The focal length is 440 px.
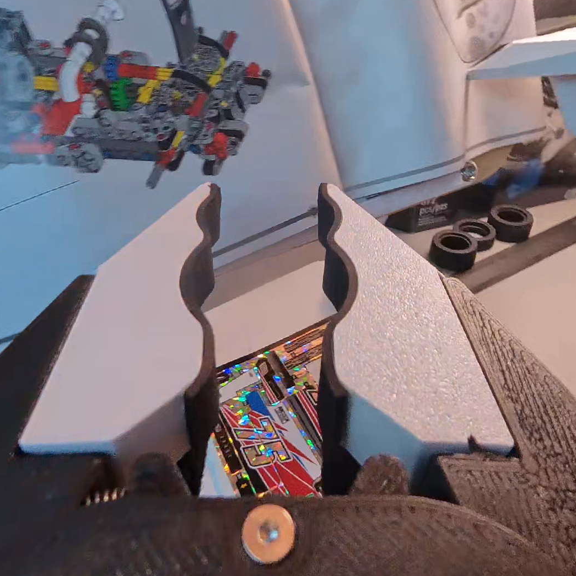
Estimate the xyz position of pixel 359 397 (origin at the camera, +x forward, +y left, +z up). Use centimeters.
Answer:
(7.3, -1.1, -1.6)

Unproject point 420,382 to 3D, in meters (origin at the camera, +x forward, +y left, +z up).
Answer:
(0.076, -0.021, -0.015)

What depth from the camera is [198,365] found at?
7.6 cm

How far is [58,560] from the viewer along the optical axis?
5.1cm

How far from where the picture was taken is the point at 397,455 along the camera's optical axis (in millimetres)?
70

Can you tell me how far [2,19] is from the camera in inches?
5.82

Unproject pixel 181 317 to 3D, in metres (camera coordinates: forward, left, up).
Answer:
(0.084, 0.020, -0.005)

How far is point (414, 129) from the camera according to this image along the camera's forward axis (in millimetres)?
236

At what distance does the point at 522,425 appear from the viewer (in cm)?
7.1

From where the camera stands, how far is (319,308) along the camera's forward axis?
1.323 feet

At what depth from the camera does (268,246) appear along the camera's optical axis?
213 millimetres

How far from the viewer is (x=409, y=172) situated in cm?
24.0
